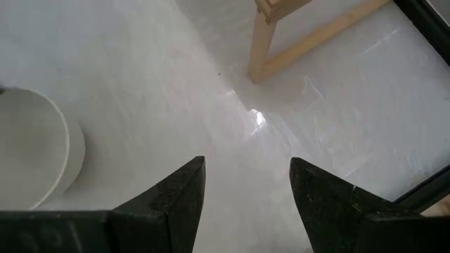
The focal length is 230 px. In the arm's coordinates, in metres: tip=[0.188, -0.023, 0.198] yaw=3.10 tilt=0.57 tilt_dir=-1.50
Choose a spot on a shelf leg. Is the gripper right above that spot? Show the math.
Shelf leg: at (264, 42)
Going straight down, the gripper lands at: (246, 173)
Gap right in the picture ≈ 0.020 m
Gap up in the picture ≈ 0.132 m
Picture right, in the arm's axes = (cos(yaw), sin(yaw)) = (cos(3.10), sin(3.10)) = (-0.999, 0.042)
Picture up, in the arm's axes = (-sin(yaw), cos(yaw)) = (-0.042, -0.999)
Move = gap right * picture right + gap up * picture up = 0.020 * (-0.999, 0.042) + 0.132 * (-0.042, -0.999) = (-0.026, -0.131) m
Goal = tip + move = (0.188, -0.023) + (-0.026, -0.131) = (0.162, -0.154) m
Length of the move = sqrt((-0.026)^2 + (-0.131)^2) = 0.134 m
Lined up (within 0.02 m)? 0.134 >= 0.02, so no
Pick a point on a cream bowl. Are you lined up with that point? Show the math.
Cream bowl: at (31, 158)
Going straight down, the gripper lands at: (246, 173)
Gap right in the picture ≈ -0.305 m
Gap up in the picture ≈ 0.018 m
Picture right, in the arm's axes = (cos(yaw), sin(yaw)) = (cos(3.10), sin(3.10)) = (-0.999, 0.042)
Picture up, in the arm's axes = (-sin(yaw), cos(yaw)) = (-0.042, -0.999)
Move = gap right * picture right + gap up * picture up = -0.305 * (-0.999, 0.042) + 0.018 * (-0.042, -0.999) = (0.304, -0.031) m
Goal = tip + move = (0.188, -0.023) + (0.304, -0.031) = (0.492, -0.054) m
Length of the move = sqrt(0.304^2 + (-0.031)^2) = 0.306 m
Lined up (within 0.02 m)? 0.306 >= 0.02, so no
